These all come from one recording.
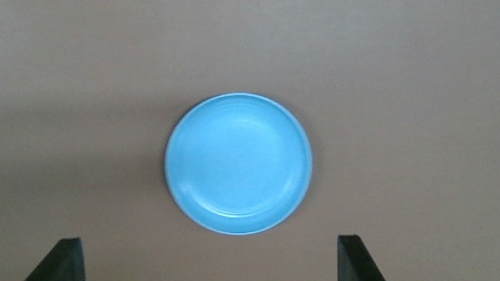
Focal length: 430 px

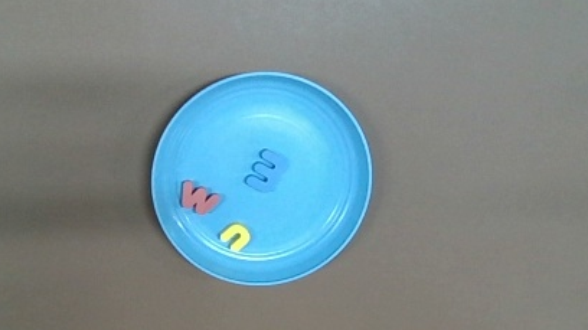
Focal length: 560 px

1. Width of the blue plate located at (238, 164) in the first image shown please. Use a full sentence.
Side to side, the width of the blue plate located at (238, 164) in the first image shown is about 20.2 cm.
